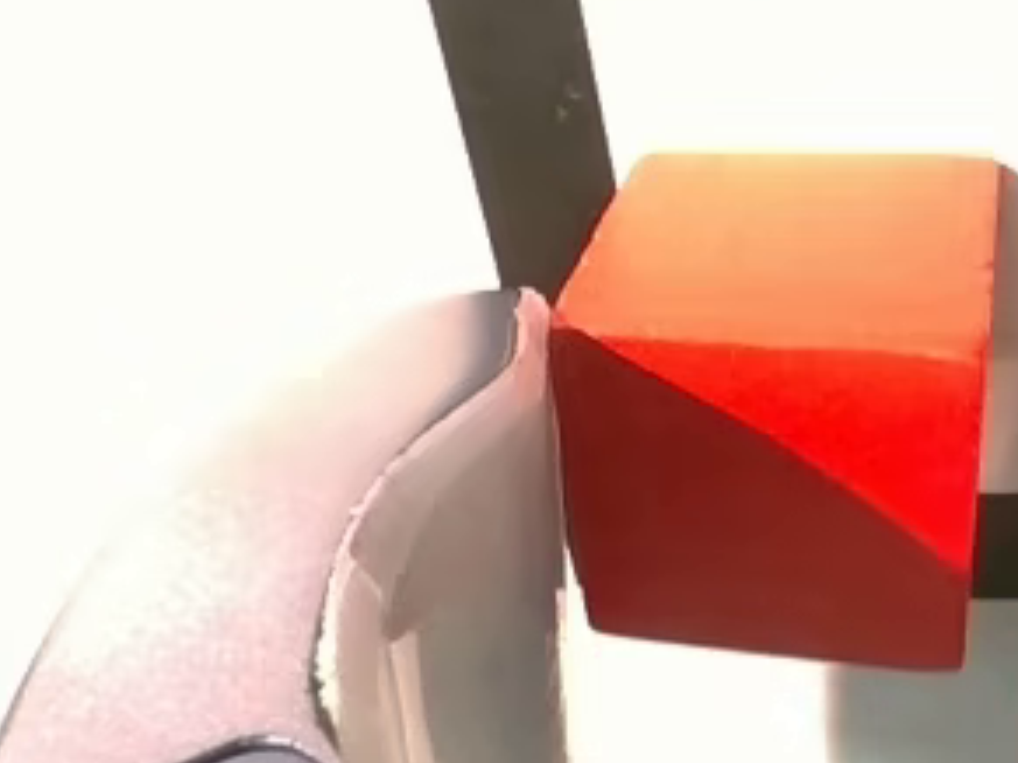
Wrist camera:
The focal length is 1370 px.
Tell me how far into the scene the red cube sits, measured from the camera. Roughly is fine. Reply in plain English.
In camera coordinates, the red cube has a depth of 4 inches.
